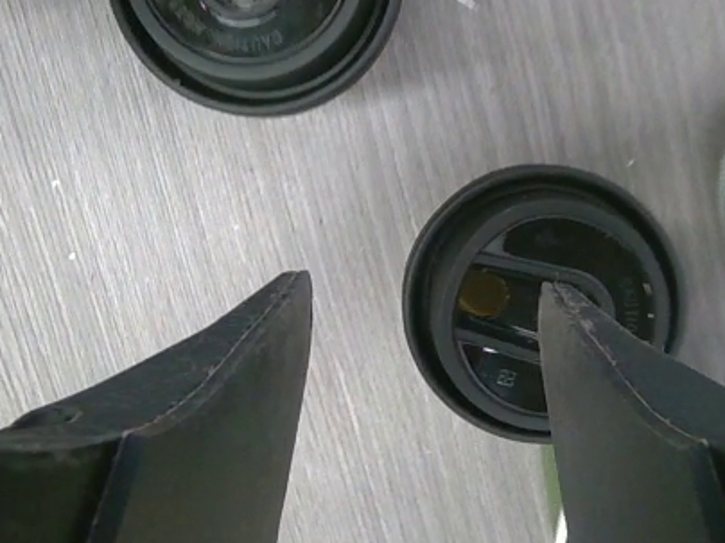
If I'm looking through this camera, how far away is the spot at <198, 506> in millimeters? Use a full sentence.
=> The spot at <198, 506> sits 85 mm from the camera.
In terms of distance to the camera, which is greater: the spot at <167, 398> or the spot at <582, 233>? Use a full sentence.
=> Ranking the spot at <167, 398> and the spot at <582, 233> by depth, the farther comes out as the spot at <582, 233>.
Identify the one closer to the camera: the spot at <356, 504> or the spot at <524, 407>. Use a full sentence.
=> In the comparison between the spot at <356, 504> and the spot at <524, 407>, the closer to the camera is the spot at <524, 407>.
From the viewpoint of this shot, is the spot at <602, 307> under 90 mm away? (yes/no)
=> no
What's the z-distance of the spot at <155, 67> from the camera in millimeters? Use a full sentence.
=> Relative to the camera, the spot at <155, 67> sits at a depth of 213 mm.
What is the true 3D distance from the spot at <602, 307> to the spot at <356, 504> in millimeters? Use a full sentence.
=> The spot at <356, 504> lies at a distance from the spot at <602, 307> of about 198 mm.
